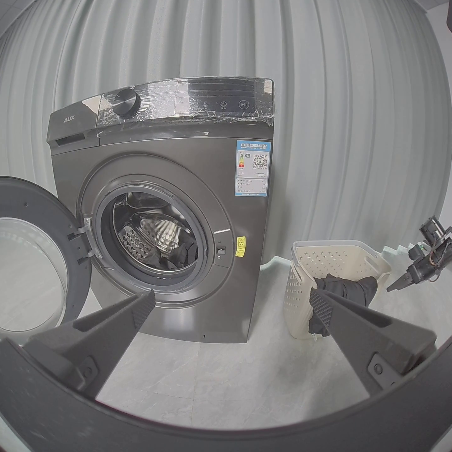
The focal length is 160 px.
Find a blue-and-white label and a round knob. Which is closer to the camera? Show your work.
Blue-and-white label: at (253, 155), depth ≈ 30.7 cm
Round knob: at (127, 101), depth ≈ 25.6 cm
Comparison: 25.6 < 30.7
Closer: round knob
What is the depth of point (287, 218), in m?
1.000
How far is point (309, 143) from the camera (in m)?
0.813
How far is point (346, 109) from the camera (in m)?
0.711
